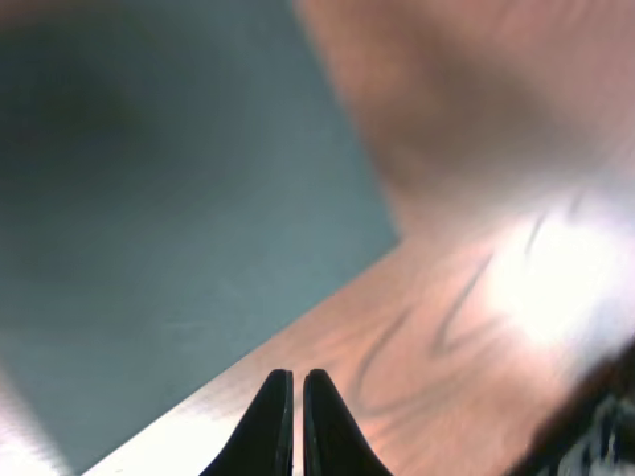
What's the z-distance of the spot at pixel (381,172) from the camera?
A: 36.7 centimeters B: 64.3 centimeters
A

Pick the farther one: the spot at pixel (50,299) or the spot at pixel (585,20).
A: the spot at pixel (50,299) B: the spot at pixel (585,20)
B

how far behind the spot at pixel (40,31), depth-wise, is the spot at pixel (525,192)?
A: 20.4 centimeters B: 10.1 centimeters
A

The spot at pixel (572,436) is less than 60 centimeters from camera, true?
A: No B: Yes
B

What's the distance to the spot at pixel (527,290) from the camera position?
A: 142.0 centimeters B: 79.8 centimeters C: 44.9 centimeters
C

